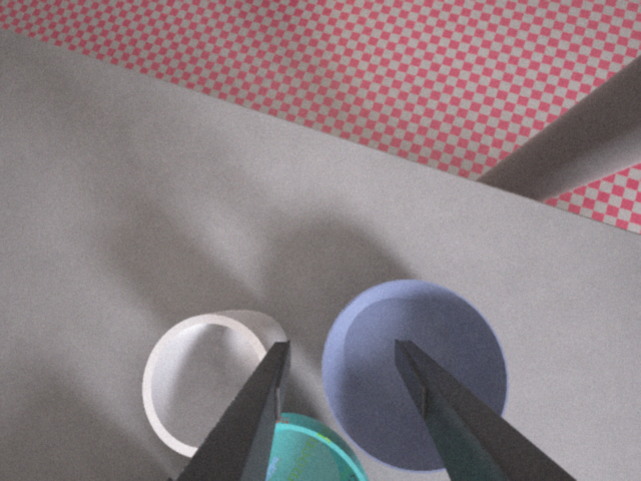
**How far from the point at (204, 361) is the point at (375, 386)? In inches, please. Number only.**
4.4

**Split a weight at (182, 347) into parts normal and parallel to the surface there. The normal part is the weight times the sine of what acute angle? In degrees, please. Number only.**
2

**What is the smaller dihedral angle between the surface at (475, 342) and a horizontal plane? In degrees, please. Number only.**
71

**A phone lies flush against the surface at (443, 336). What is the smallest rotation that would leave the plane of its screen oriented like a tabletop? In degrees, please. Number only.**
0

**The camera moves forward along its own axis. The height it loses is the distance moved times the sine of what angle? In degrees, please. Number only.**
80

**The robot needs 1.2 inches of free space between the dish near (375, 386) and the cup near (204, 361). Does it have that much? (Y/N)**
N

